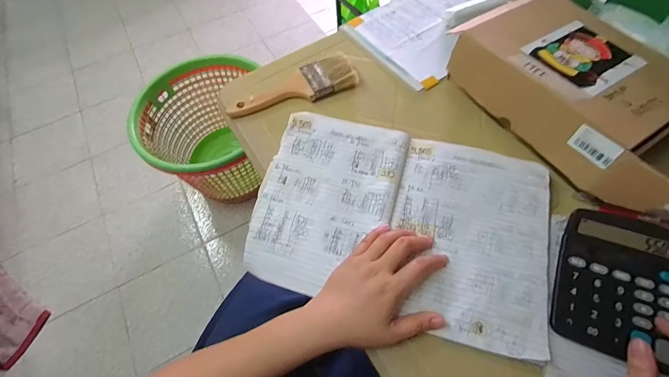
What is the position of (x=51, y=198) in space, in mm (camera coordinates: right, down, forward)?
(-1061, 38, 1274)

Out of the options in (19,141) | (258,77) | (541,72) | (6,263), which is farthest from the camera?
(19,141)

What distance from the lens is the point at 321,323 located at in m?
0.369

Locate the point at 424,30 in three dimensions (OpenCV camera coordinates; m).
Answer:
(0.166, -0.290, 0.626)

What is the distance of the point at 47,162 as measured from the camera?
1.347 meters

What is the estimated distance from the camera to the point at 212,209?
123.8cm

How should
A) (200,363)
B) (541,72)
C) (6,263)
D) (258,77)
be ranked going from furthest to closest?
(6,263) > (258,77) > (541,72) > (200,363)

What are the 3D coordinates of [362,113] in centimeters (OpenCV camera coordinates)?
(4.5, -12.3, 55.7)

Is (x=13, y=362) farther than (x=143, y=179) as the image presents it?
No

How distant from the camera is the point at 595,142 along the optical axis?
402 millimetres

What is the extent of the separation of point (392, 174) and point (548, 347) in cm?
25.4

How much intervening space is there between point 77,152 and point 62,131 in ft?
0.451

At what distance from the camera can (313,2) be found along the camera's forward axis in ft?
6.790

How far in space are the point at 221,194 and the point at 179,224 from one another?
0.758 feet

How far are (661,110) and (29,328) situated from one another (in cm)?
156.9

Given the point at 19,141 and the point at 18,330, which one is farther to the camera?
the point at 19,141

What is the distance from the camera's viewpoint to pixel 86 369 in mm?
997

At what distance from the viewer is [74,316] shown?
1.082 m

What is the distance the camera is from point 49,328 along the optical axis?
3.470 ft

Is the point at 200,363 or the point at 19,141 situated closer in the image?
the point at 200,363

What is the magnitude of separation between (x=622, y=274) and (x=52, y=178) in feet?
5.562

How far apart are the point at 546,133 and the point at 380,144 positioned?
214mm

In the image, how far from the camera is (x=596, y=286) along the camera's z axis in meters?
0.379
